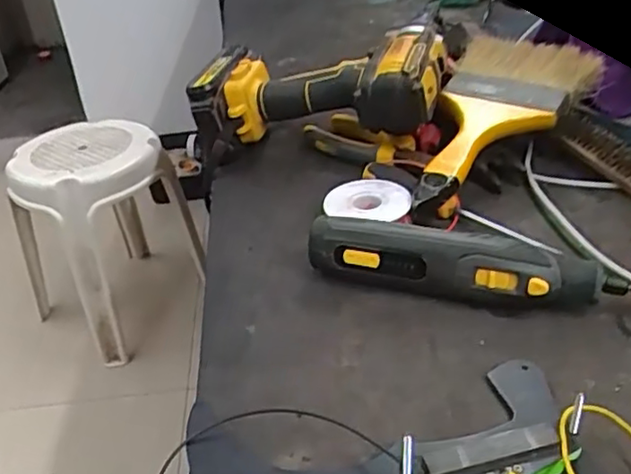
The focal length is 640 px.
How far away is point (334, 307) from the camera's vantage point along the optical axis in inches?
15.74

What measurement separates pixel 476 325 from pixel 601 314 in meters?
0.071

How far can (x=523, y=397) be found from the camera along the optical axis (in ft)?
1.053

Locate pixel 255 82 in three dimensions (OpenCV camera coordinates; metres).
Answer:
(-0.054, -0.139, 0.578)

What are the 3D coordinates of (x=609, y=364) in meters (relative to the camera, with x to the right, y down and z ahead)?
(0.153, 0.066, 0.333)

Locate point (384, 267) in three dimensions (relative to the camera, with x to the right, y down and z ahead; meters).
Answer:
(0.043, 0.019, 0.398)

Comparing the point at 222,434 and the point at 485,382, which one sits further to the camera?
the point at 485,382

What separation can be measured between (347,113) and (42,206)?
0.936m

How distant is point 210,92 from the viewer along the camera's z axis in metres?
0.569

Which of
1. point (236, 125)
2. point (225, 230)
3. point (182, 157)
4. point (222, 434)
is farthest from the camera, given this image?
point (182, 157)

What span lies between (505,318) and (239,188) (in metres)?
0.269

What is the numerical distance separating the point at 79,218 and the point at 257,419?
3.604 ft

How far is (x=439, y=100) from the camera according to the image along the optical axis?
53.4 cm

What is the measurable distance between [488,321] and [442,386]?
0.206ft

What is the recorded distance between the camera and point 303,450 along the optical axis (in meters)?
0.305

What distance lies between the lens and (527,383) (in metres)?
0.330

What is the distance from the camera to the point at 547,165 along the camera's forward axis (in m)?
0.551

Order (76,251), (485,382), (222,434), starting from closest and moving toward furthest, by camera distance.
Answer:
(222,434)
(485,382)
(76,251)

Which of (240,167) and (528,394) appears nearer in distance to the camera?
(528,394)

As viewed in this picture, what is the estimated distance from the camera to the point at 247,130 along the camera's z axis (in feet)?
1.881

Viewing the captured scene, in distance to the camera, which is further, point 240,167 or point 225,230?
point 240,167

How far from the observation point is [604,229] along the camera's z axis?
1.524ft

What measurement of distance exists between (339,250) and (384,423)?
0.410 feet
